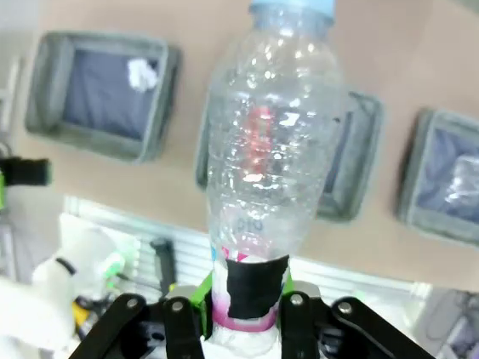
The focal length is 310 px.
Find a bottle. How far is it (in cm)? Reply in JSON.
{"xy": [276, 94], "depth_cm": 8.3}
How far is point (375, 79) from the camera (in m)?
0.502
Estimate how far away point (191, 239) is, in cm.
77.9
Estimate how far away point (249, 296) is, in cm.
10.1
